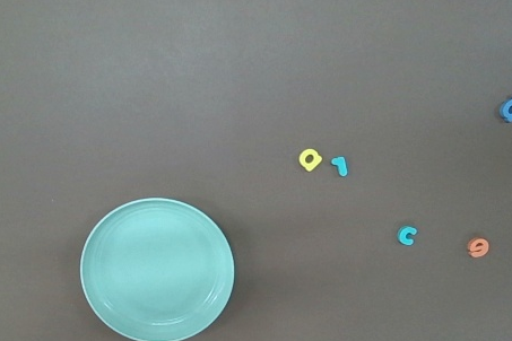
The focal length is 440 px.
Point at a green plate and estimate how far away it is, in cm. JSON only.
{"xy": [157, 262], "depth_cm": 58.1}
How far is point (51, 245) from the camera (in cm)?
57.6
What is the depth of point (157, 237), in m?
0.57
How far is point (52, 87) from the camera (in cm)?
52.9
